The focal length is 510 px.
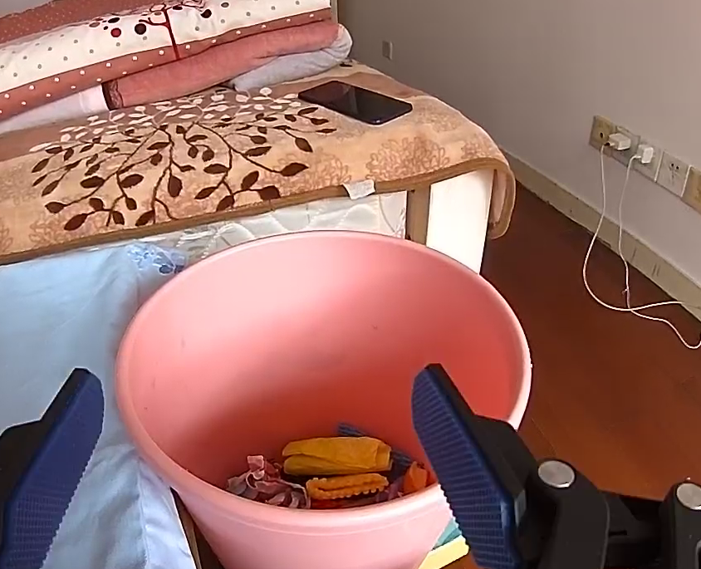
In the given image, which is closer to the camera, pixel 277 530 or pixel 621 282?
pixel 277 530

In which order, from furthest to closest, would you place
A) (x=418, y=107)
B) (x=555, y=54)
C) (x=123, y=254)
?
(x=555, y=54), (x=418, y=107), (x=123, y=254)

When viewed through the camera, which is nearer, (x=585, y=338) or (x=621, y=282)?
(x=585, y=338)

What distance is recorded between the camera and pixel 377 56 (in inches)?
91.27

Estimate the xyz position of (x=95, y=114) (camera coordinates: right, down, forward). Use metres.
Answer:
(-0.362, -0.244, 0.640)

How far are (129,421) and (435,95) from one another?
2.00 m

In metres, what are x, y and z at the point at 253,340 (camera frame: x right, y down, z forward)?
(-0.071, 0.042, 0.374)

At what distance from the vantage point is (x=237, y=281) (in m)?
0.35

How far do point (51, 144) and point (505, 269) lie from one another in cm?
102.9

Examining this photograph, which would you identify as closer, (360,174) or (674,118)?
(360,174)

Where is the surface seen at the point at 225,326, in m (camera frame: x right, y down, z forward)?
(-0.087, 0.030, 0.350)

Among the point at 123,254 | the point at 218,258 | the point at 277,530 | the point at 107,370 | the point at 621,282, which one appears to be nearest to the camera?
the point at 277,530

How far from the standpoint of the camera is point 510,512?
8.0cm

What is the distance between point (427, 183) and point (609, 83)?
0.95 metres

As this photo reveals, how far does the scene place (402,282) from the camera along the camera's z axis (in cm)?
35.8

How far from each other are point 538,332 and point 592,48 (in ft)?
2.59

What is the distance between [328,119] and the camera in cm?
60.9

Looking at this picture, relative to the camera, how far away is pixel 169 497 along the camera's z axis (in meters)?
0.23

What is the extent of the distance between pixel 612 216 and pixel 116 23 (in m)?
1.29

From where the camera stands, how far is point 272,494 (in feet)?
1.17

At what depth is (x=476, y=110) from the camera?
1764 mm

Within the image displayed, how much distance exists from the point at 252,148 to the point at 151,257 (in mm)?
212

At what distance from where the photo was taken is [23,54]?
54.4 cm
